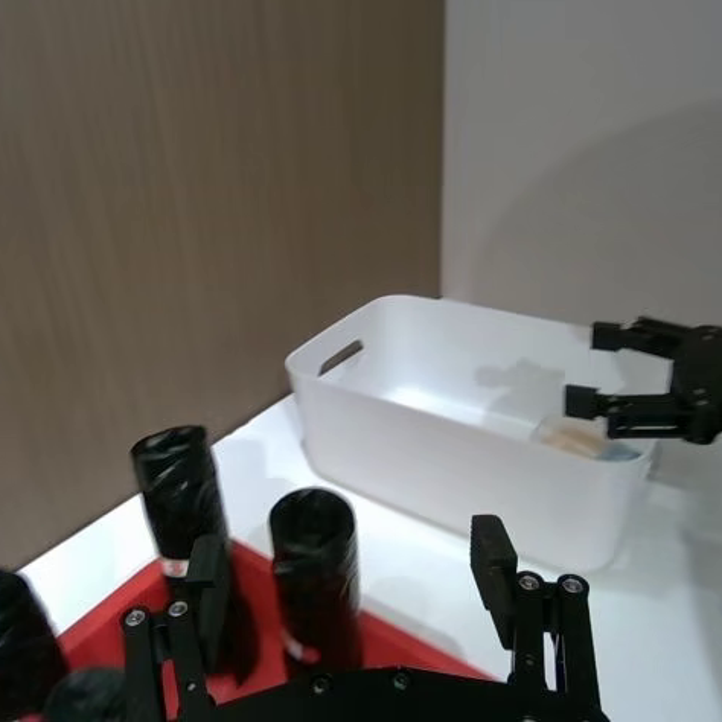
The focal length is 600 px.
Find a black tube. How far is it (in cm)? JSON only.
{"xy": [313, 523], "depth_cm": 28.4}
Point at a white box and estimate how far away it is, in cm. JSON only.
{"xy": [424, 395], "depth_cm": 66.9}
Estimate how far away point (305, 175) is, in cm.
64.0
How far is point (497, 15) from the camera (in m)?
0.72
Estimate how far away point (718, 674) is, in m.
0.37
